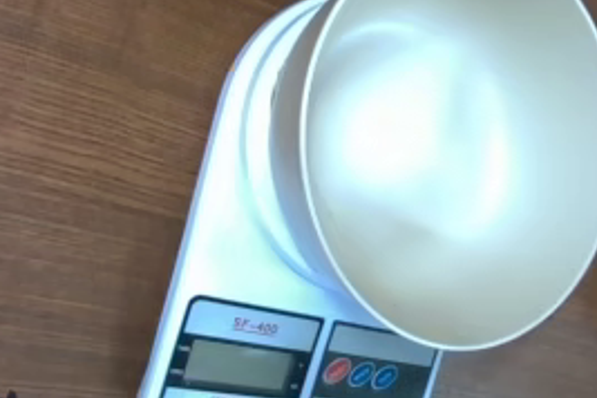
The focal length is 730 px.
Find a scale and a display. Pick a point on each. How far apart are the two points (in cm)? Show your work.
Scale: pixel (280, 367), depth ≈ 33.7 cm
Display: pixel (231, 365), depth ≈ 32.4 cm
Difference across the image ≈ 2.1 cm
Depth difference = 33.7 - 32.4 = 1.3 cm
Distance = sqrt(difference across the image^2 + depth difference^2) = sqrt(2.1^2 + 1.3^2) = 2.5 cm
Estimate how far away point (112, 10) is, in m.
0.309
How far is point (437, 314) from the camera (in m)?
0.314
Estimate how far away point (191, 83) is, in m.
0.329
